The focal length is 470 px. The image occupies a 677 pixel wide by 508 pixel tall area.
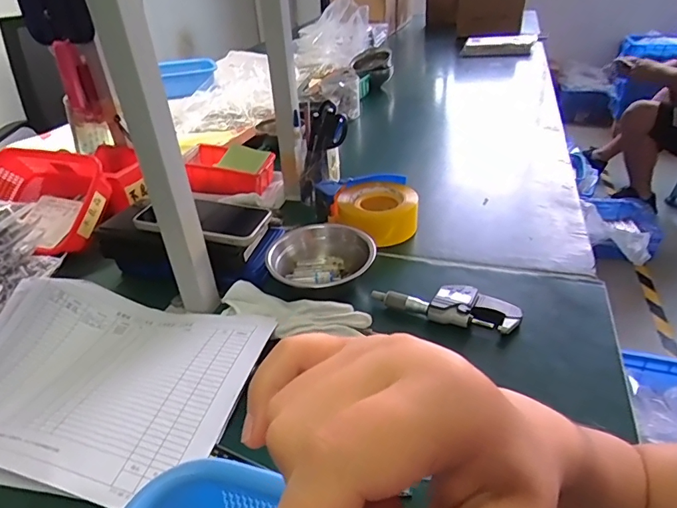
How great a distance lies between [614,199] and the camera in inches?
69.95

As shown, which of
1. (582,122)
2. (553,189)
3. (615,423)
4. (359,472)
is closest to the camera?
(359,472)

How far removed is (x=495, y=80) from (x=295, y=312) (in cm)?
133.8

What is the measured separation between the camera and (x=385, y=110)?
1.292 meters

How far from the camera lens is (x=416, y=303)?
51.0cm

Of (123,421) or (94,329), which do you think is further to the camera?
(94,329)

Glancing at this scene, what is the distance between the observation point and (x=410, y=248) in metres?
0.626

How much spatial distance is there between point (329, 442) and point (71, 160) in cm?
69.3

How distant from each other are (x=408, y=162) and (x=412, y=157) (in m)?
0.024

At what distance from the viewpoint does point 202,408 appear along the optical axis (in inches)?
16.53

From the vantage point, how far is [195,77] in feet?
4.298

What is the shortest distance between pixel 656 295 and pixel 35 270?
1.640 m

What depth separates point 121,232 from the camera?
557 mm

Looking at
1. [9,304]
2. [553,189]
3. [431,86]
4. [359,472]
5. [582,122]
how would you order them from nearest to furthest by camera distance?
[359,472] < [9,304] < [553,189] < [431,86] < [582,122]

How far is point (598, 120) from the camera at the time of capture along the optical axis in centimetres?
250.8

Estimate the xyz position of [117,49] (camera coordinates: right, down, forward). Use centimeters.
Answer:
(-18.0, -16.6, 37.9)

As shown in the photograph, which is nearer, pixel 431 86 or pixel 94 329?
pixel 94 329

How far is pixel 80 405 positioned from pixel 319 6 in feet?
7.775

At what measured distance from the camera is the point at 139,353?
19.37 inches

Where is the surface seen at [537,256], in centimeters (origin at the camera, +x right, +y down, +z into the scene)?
(24.9, 0.3, 58.4)

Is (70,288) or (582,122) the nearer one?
(70,288)

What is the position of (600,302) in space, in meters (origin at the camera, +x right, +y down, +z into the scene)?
(0.287, 0.054, 0.511)

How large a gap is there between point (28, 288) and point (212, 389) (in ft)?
0.846
